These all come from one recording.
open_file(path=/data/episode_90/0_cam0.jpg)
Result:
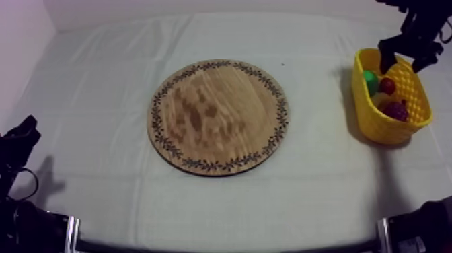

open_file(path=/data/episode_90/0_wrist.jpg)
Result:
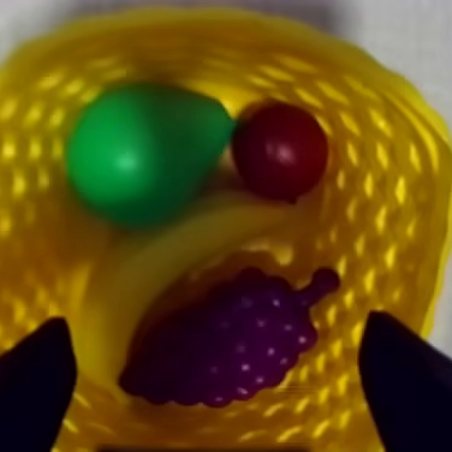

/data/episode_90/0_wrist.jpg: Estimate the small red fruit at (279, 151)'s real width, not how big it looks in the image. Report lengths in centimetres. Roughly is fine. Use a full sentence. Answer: The real width of the small red fruit at (279, 151) is roughly 4 centimeters.
